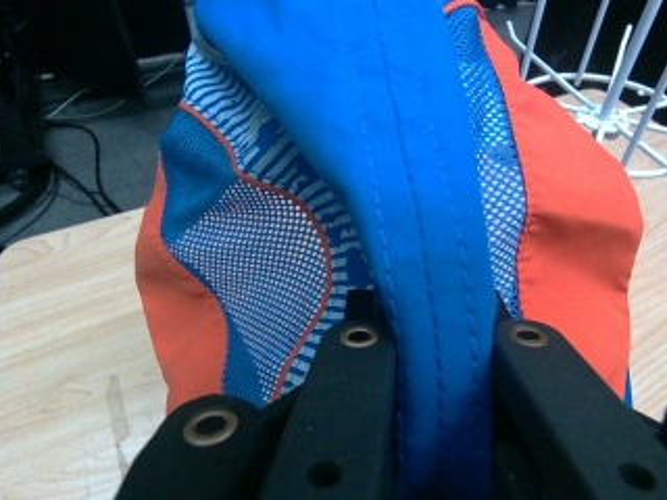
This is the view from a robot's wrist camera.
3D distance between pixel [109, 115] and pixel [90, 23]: 1.2 feet
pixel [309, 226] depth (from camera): 0.4 feet
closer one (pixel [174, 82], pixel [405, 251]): pixel [405, 251]
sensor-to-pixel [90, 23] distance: 4.7 feet
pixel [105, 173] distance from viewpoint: 4.9 feet
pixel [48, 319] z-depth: 1.3 feet
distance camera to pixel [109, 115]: 5.6 feet
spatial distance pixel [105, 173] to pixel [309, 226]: 5.1 feet
